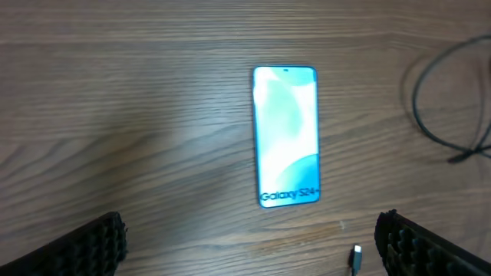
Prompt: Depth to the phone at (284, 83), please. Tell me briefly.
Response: The range from the camera to the phone at (284, 83) is 10.9 in.

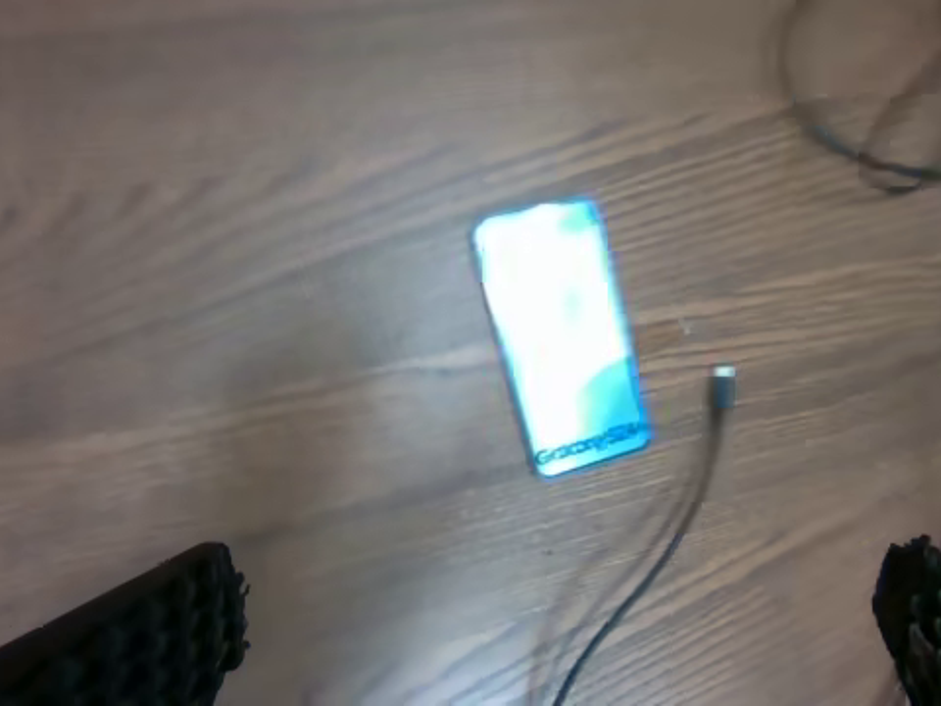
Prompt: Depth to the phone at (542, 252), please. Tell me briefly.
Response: The range from the camera to the phone at (542, 252) is 15.3 in.

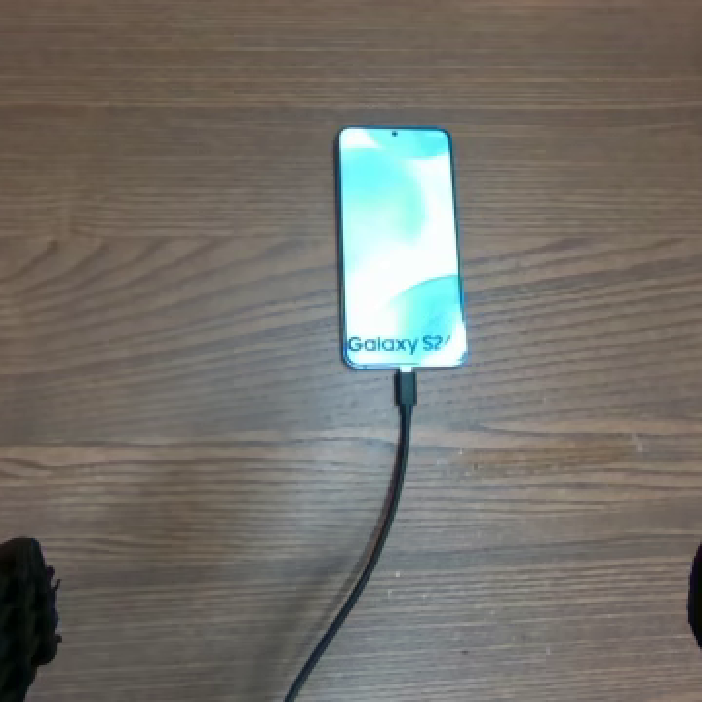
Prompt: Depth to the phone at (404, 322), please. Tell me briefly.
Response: The range from the camera to the phone at (404, 322) is 15.2 in.

